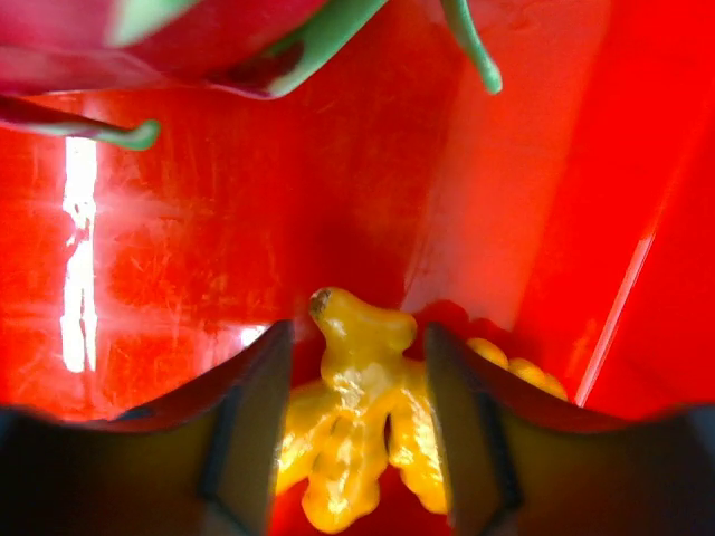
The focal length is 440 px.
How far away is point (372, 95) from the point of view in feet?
0.45

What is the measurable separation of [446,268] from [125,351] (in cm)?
11.7

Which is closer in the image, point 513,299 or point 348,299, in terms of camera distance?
point 348,299

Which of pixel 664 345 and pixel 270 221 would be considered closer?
pixel 270 221

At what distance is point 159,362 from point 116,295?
0.03 metres

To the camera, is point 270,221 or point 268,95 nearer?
point 268,95

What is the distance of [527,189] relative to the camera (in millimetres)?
160

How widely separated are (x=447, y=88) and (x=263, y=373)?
10.4cm

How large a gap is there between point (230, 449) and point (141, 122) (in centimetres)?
9.8

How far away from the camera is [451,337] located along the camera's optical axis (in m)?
0.12

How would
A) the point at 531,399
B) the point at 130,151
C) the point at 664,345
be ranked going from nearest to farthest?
the point at 531,399, the point at 130,151, the point at 664,345

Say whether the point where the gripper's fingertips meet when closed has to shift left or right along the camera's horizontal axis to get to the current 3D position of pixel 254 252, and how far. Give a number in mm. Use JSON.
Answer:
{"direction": "left", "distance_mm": 34}

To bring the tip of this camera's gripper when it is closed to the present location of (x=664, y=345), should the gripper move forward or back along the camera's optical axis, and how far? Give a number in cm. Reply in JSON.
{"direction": "forward", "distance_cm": 2.2}

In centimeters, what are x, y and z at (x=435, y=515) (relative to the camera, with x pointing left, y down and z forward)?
(-3.1, 10.4, 18.5)

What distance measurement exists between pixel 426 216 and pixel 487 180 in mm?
25

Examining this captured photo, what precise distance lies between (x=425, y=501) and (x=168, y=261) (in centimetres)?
13.5

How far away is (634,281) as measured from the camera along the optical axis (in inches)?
7.23

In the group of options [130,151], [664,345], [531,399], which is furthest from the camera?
[664,345]

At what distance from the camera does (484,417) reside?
0.07 m

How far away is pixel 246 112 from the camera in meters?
0.13

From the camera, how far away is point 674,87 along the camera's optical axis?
157 millimetres

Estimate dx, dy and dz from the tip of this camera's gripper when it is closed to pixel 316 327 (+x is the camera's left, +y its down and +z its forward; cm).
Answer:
(1.5, 0.1, 1.2)

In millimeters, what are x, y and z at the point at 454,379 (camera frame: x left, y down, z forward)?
(-20, 24, 97)

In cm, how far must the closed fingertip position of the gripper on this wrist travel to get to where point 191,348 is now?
5.9

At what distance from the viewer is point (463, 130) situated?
14.6 centimetres

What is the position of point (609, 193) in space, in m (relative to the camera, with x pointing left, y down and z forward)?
(-0.096, -0.031, 0.168)

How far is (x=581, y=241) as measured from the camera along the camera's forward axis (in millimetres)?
173
